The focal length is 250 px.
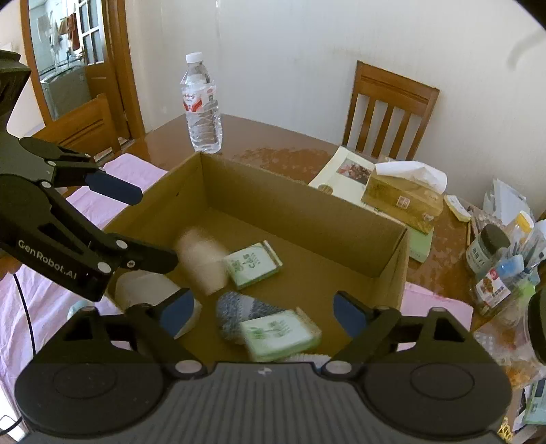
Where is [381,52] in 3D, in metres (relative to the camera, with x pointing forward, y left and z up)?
(0.803, -0.509, 0.794)

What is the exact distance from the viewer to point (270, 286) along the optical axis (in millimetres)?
320

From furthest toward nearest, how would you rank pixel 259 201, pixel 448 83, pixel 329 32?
pixel 329 32 → pixel 448 83 → pixel 259 201

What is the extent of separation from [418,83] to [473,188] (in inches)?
22.72

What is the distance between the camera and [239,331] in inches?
9.59

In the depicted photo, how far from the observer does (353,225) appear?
28.2 centimetres

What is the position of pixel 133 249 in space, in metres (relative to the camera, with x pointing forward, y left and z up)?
(0.135, 0.076, -0.008)

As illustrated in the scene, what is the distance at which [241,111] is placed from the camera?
56.23 inches

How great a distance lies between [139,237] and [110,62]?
2113mm

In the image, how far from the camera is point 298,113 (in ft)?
4.078

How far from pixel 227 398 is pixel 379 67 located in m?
1.239

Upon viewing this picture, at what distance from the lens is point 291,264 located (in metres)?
0.341

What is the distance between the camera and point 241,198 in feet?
1.162

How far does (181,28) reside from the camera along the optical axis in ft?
3.802

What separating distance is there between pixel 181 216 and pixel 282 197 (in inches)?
5.78

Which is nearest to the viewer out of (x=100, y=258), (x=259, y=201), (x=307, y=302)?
(x=100, y=258)

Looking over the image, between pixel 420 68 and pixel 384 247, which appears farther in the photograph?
pixel 420 68

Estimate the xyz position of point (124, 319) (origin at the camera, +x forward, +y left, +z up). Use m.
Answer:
(0.077, 0.049, -0.030)

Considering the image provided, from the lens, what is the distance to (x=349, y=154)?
48.1 cm

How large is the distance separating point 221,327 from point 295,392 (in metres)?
0.223

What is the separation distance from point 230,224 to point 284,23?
115.2 centimetres

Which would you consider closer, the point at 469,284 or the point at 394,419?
the point at 394,419
